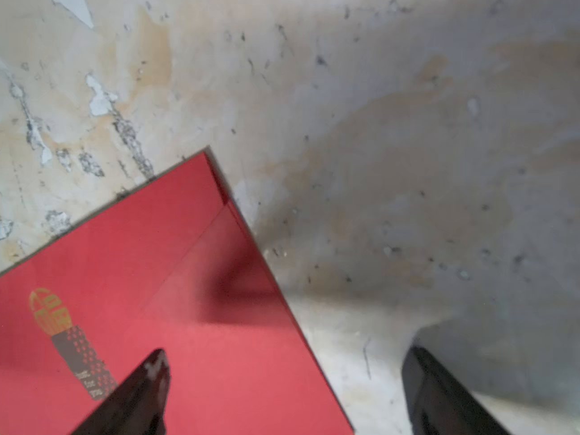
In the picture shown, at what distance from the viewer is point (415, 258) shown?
0.290ft

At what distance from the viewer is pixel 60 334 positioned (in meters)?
0.14

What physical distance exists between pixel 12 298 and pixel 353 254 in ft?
0.53

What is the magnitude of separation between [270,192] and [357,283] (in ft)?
0.12

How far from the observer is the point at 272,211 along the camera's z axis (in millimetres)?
94

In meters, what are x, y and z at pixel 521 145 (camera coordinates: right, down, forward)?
(0.055, -0.016, 0.073)

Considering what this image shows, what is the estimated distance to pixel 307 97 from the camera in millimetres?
80

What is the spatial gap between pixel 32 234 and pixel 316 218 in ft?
0.40

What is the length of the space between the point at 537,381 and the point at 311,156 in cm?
8.8

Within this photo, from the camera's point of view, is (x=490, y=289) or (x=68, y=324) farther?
(x=68, y=324)

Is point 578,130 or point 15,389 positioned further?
point 15,389

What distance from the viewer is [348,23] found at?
7.2cm

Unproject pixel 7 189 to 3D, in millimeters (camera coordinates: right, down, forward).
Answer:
(-117, -11, 119)

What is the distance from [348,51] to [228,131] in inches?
1.54

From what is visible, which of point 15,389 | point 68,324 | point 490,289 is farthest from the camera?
point 15,389

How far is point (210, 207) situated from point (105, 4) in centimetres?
6.5

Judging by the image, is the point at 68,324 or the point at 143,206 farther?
the point at 68,324

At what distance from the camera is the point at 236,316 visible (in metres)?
0.11

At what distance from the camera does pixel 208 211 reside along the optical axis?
0.10 m

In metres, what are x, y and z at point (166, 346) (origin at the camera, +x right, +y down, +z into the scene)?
(-0.051, 0.049, 0.125)

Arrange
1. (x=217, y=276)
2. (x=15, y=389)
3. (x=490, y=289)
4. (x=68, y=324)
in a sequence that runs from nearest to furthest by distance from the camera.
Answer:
1. (x=490, y=289)
2. (x=217, y=276)
3. (x=68, y=324)
4. (x=15, y=389)

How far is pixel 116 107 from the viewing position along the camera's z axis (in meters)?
0.09

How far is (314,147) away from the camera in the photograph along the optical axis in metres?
0.08
